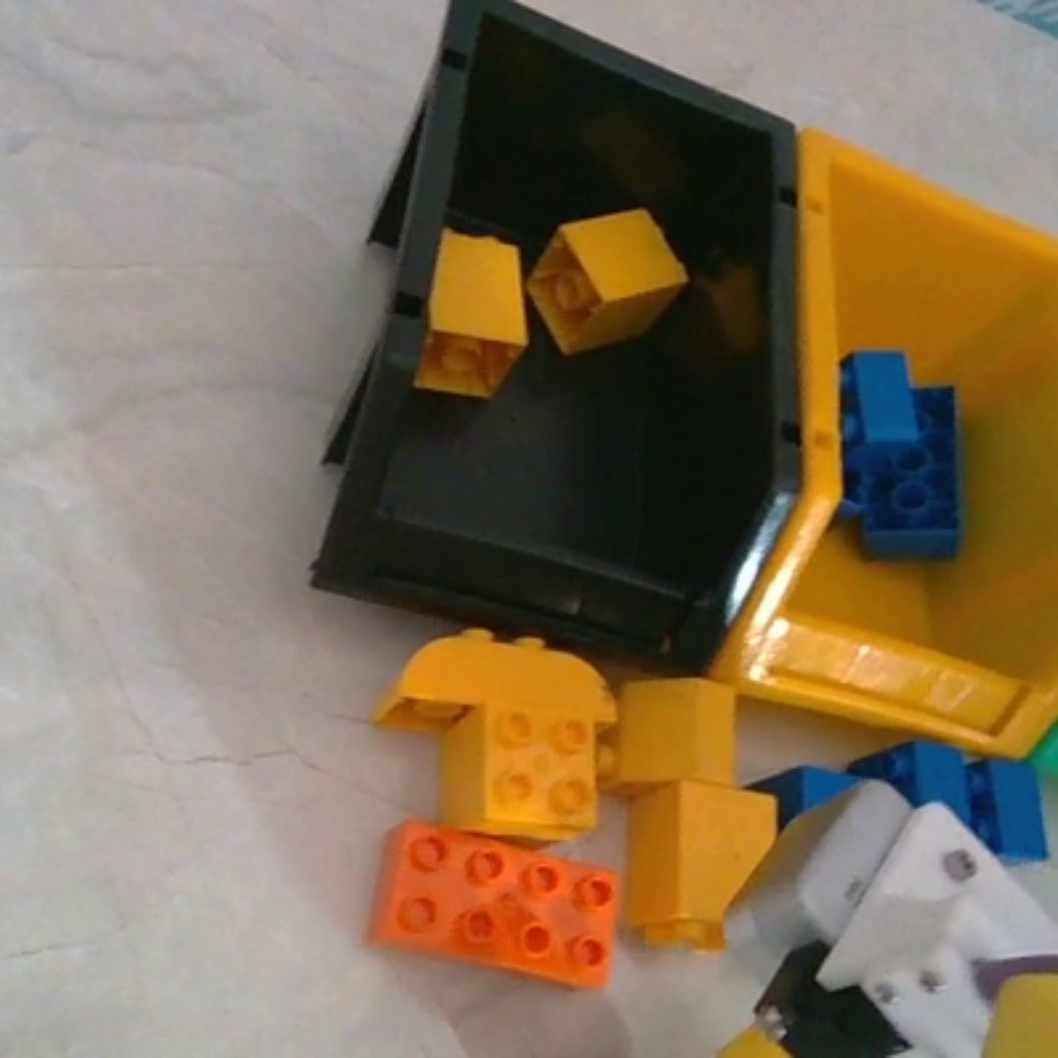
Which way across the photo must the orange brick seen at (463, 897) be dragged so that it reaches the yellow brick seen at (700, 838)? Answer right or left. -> right
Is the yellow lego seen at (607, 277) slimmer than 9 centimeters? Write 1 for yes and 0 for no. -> 1
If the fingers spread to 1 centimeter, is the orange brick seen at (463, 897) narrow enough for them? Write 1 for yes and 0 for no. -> 0
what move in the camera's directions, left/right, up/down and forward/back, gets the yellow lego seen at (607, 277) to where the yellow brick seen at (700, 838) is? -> right: 1.7 centimeters; down: 17.6 centimeters; back: 5.7 centimeters
